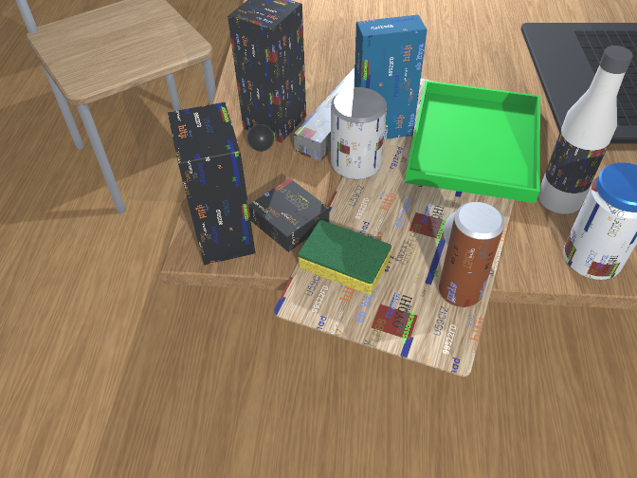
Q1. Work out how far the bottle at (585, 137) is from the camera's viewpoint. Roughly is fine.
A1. 74 cm

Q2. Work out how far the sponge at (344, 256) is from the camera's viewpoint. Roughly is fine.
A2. 75 cm

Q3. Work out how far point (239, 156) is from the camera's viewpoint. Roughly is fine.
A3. 67 cm

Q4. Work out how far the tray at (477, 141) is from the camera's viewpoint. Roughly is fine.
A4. 93 cm

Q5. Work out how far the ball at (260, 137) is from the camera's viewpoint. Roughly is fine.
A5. 90 cm

